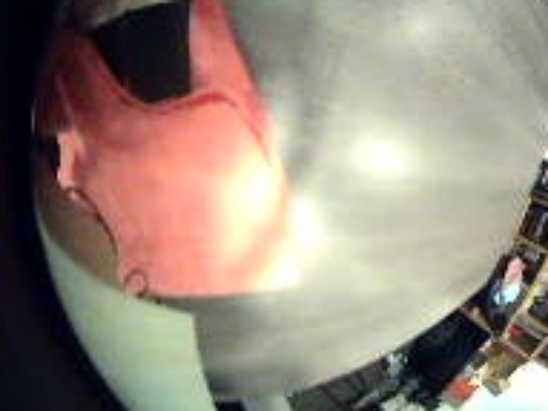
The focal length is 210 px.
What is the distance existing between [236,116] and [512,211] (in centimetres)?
50.2

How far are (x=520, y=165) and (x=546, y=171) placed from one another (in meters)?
1.589

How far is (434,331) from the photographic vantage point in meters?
1.552

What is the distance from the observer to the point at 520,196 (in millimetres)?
242

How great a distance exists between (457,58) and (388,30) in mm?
85

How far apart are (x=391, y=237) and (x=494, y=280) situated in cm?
143.3

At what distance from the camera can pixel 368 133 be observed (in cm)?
15.0

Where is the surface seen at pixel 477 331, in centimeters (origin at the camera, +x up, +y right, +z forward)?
(-156.1, 178.5, 151.0)

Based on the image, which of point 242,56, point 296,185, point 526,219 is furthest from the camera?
point 526,219

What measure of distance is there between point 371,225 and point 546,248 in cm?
201.0

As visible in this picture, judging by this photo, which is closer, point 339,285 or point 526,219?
point 339,285

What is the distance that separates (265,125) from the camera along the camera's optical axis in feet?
0.437

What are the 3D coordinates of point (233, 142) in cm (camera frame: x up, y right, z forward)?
(3.6, -2.6, 14.0)

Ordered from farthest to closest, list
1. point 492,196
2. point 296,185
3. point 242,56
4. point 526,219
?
point 526,219 > point 492,196 > point 296,185 > point 242,56

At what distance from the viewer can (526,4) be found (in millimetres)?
59

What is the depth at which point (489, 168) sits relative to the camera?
0.612ft

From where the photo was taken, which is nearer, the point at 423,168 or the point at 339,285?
the point at 423,168

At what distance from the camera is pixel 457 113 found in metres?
0.145

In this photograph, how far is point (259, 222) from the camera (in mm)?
168

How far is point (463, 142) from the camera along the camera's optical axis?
0.530 feet

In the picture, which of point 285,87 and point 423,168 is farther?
point 423,168

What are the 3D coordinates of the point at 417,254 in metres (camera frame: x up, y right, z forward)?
(-0.070, 0.163, 0.230)

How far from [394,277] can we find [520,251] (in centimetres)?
201.7
